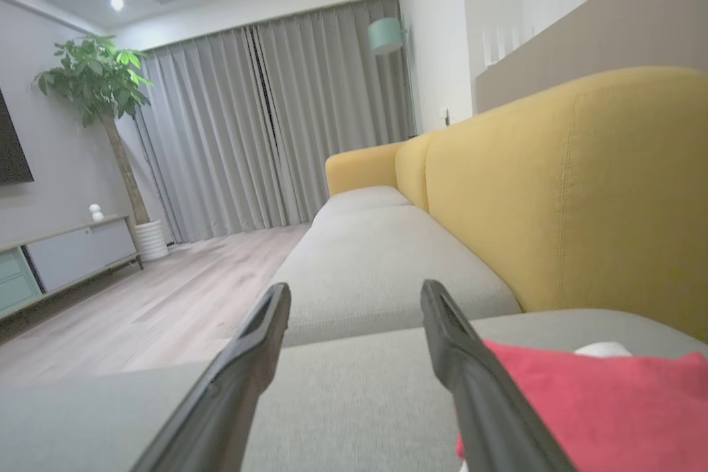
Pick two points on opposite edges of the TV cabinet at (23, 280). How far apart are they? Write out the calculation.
Actual size ≈ 36.1 cm
Opposite edges: (9, 245), (33, 303)
Size in pixels = √((33 − 9)² + (303 − 245)²) = 63 px
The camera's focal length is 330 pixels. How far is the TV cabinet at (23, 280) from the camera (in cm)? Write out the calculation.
Depth = focal length × actual size ÷ size in pixels = 330 × 36.1 ÷ 63 = 189.1 cm
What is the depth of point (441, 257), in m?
0.773
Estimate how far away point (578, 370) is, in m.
0.227
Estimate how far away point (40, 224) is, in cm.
232.9
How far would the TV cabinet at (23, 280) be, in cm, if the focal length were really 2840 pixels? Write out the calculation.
Depth = focal length × actual size ÷ size in pixels = 2840 × 36.1 ÷ 63 = 1627.4 cm
